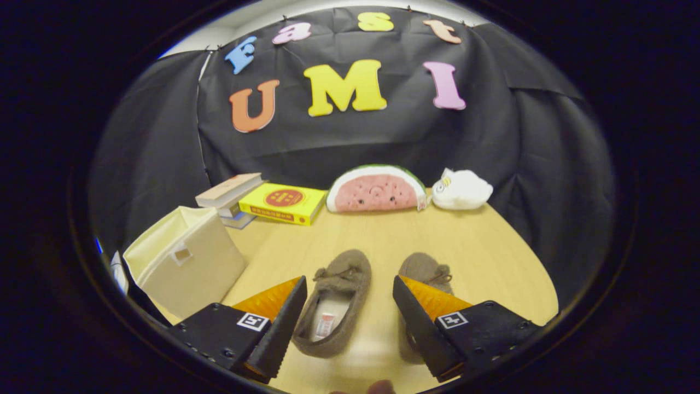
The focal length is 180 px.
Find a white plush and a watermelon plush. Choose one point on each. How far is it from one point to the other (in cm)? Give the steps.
White plush: at (462, 190), depth ≈ 43.2 cm
Watermelon plush: at (378, 186), depth ≈ 48.7 cm
Gap in the image plane ≈ 24.2 cm
Depth gap = 48.7 - 43.2 = 5.5 cm
Total distance = √(gap in the image plane² + depth gap²) = √(24.2² + 5.5²) = 24.8 cm
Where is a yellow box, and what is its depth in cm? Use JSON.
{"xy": [283, 203], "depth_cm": 51.6}
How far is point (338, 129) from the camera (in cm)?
72.3
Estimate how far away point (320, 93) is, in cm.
64.9
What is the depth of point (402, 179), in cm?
47.3
